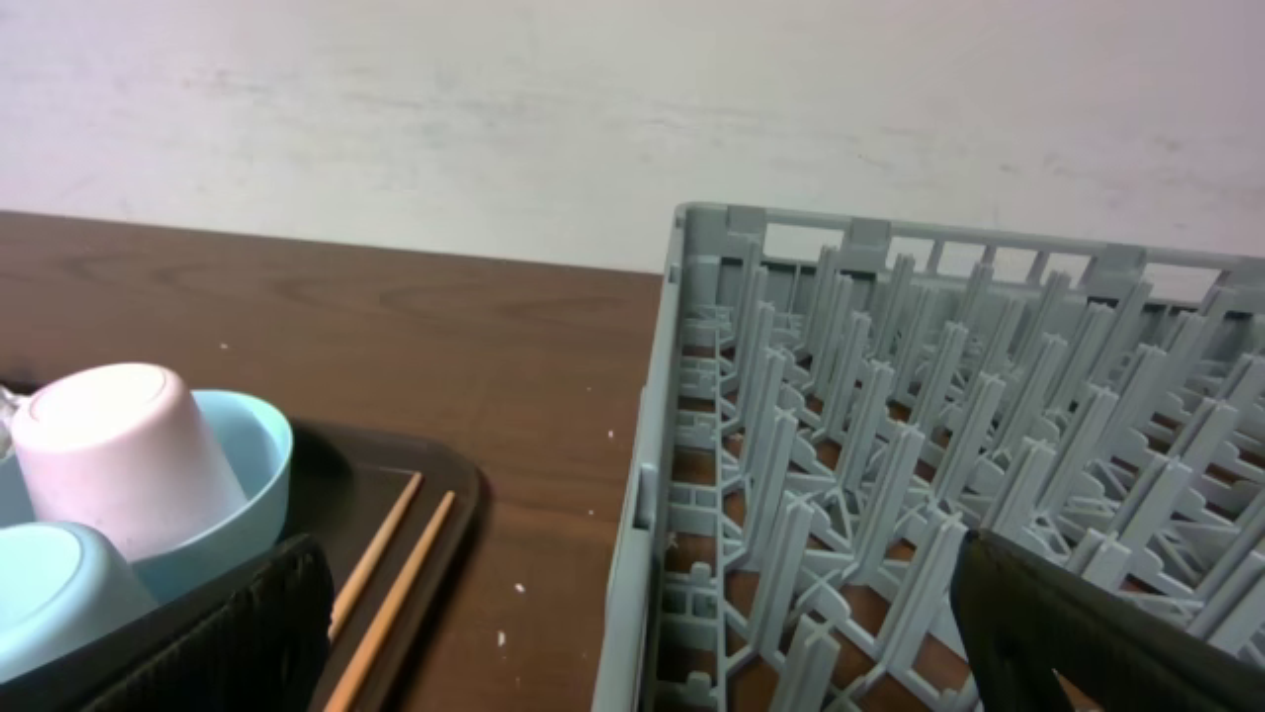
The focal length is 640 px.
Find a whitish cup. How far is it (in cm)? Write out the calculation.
Location: (121, 455)
Opposite edges: (72, 377), (164, 550)
Span in the image = sqrt((164 - 72)^2 + (550 - 377)^2) = 196 px
Actual span: about 8.0 cm
Depth = focal length * actual span / span in the image = 640 * 8.0 / 196 = 26.1 cm
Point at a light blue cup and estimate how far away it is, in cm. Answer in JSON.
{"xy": [248, 424], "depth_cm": 31.6}
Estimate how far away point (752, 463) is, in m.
0.36
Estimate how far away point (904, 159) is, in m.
0.55
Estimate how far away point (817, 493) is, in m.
0.34
